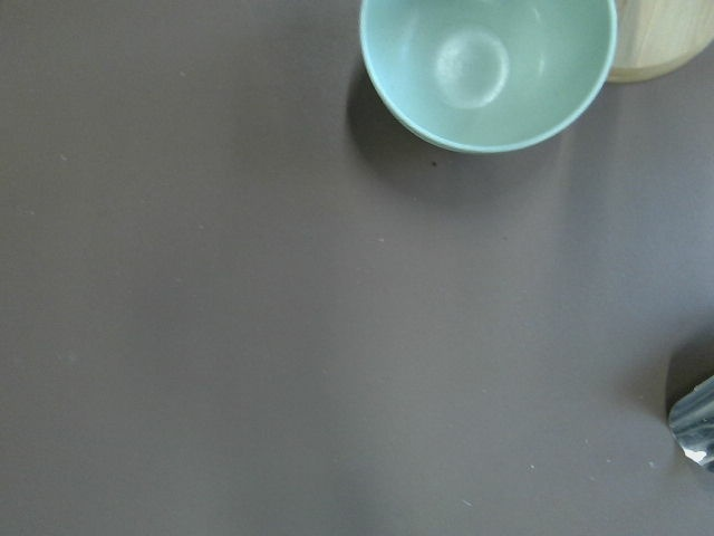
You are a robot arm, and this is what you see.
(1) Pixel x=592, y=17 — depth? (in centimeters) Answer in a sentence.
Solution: The camera is separated from pixel x=592, y=17 by 28.2 cm.
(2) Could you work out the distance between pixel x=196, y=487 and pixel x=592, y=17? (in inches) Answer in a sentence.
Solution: Taking depth into account, pixel x=196, y=487 and pixel x=592, y=17 are 14.2 in apart.
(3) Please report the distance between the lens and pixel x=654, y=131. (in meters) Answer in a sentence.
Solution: From the lens, pixel x=654, y=131 is about 0.324 m away.
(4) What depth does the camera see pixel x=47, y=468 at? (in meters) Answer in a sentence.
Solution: The distance between the lens and pixel x=47, y=468 is 0.325 m.
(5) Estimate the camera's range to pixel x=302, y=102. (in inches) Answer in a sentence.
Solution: The z-distance from the camera to pixel x=302, y=102 is 12.8 in.
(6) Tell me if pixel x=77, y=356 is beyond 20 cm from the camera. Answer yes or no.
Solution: Yes.
